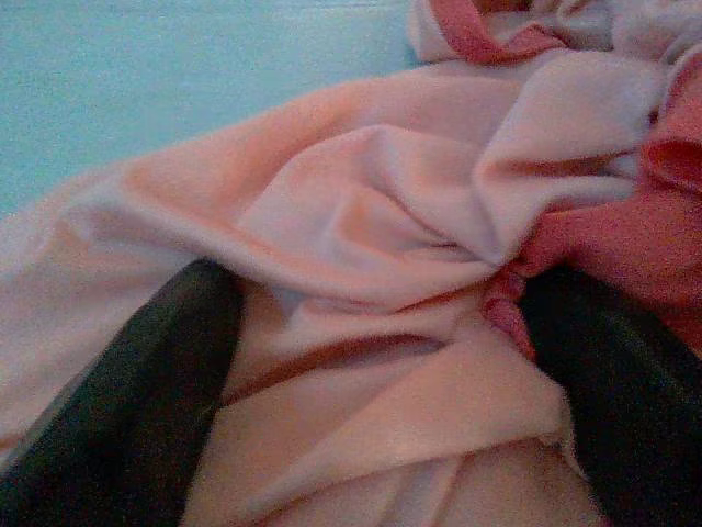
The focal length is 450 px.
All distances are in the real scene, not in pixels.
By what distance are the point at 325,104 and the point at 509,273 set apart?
0.061m

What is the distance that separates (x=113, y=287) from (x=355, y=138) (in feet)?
0.196

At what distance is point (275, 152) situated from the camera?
0.103 meters

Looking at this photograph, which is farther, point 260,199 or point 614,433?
point 260,199

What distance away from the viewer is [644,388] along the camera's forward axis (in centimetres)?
6.3

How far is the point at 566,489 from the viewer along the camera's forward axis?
75 millimetres

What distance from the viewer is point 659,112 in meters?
0.079

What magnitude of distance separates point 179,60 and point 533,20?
4.72 inches

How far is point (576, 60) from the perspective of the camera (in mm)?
89

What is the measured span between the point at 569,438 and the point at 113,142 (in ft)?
0.462

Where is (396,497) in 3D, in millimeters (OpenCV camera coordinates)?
(7, 37, 67)

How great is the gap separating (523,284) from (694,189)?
0.030 m

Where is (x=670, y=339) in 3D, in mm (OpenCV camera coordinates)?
(47, 12, 65)

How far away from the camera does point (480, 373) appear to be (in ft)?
0.252

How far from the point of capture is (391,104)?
109 millimetres

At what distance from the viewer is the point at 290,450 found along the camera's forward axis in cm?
7.1

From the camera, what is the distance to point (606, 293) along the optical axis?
0.240ft

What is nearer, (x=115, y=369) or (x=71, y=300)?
(x=115, y=369)

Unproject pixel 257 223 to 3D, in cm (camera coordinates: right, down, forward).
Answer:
(-1.9, -0.7, 9.0)

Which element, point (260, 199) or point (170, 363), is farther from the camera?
point (260, 199)

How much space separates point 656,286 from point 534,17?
90mm
